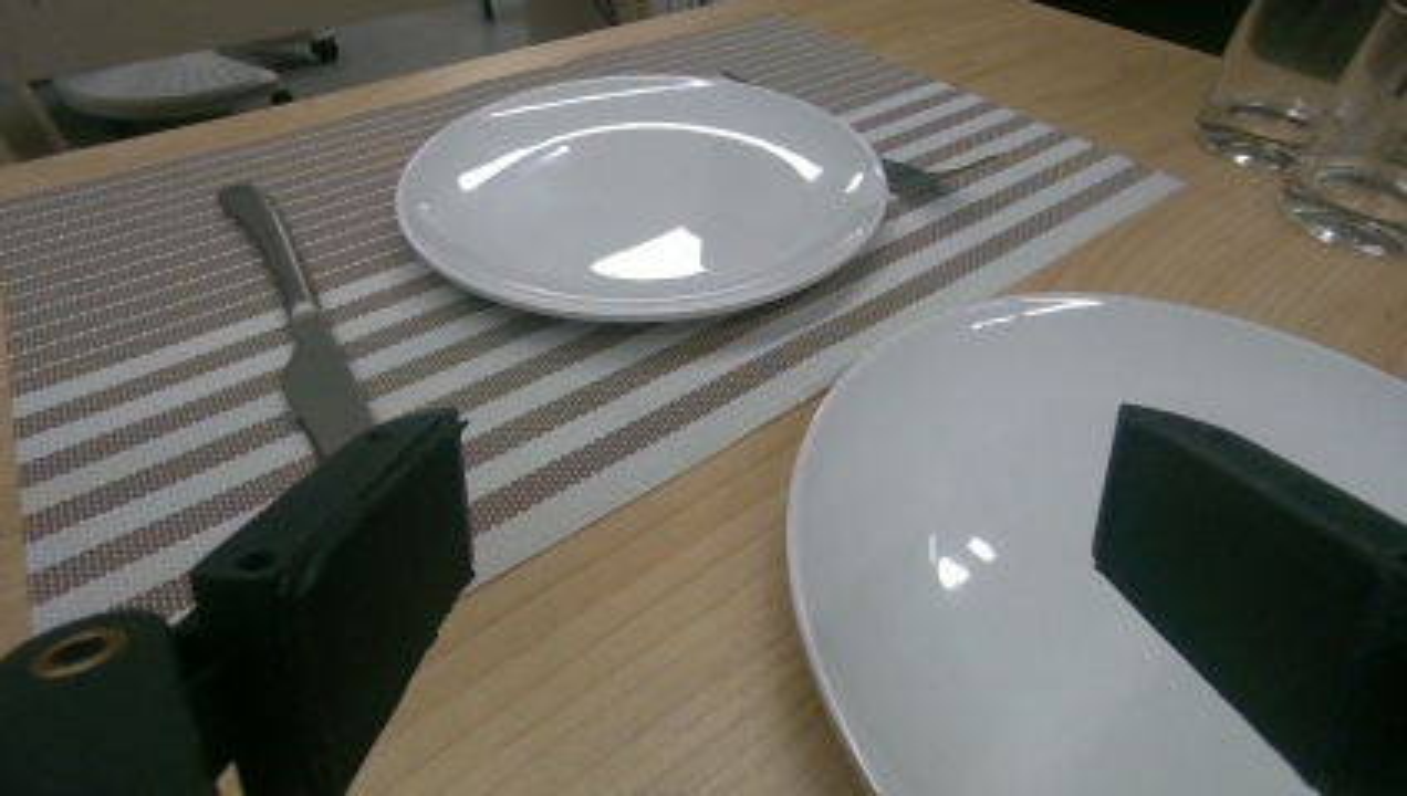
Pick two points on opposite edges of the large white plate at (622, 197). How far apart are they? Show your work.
Actual span ≈ 19.3 cm
Edge pixels: (396, 199), (884, 199)
Apparent span = 884 - 396 = 488 px
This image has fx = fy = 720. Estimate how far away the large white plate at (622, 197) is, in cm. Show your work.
Depth = focal length · actual span / apparent span = 720 · 19.3 / 488 = 28.5 cm
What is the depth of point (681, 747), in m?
0.157
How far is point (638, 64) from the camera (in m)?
0.432
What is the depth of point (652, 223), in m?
0.297
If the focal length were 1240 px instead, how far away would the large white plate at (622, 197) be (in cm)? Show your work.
Depth = focal length · actual span / apparent span = 1240 · 19.3 / 488 = 49.0 cm
